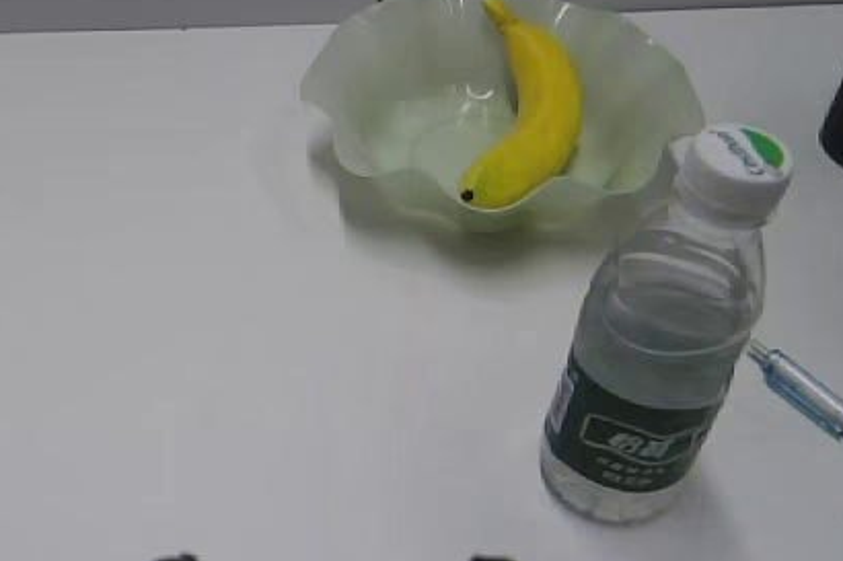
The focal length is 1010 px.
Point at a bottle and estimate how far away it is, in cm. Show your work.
Location: (673, 303)
Opposite edges: (591, 288), (738, 350)
Size in the image = √((738 - 591)² + (350 - 288)²) = 160 px
Physical size ≈ 5.3 cm
Depth = focal length · physical size / size in the image = 1010 · 5.3 / 160 = 33.5 cm
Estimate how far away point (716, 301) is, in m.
0.334
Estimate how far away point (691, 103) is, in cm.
54.6
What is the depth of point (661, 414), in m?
0.365
